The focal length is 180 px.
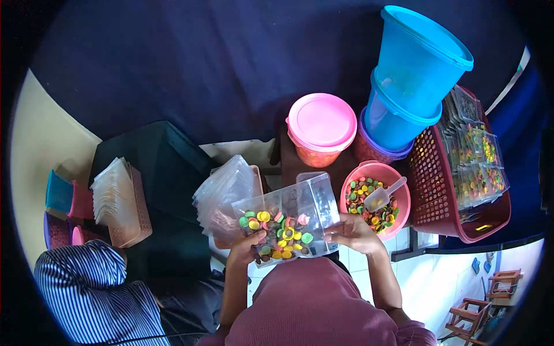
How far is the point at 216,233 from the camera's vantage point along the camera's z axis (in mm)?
652

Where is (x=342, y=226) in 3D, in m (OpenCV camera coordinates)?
(0.120, 0.117, 0.322)

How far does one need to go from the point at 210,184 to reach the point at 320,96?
508 mm

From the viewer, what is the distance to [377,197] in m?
0.480

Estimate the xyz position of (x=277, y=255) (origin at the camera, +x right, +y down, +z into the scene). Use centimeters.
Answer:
(-0.7, 17.7, 32.5)

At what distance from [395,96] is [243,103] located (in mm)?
523

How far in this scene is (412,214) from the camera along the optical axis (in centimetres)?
53.2

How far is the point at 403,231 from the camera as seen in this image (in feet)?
3.463

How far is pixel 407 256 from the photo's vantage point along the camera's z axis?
94.6 centimetres

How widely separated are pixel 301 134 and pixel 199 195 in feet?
1.439

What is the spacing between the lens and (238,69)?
48.4 cm

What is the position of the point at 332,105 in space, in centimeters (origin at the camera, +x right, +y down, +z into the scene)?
(15.6, -18.9, 50.1)

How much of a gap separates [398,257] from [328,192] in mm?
1208

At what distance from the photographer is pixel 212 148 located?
96.5 cm

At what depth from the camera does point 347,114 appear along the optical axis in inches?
19.22

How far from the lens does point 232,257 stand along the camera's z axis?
12.45 inches

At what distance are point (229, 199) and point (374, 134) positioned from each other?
21.98 inches
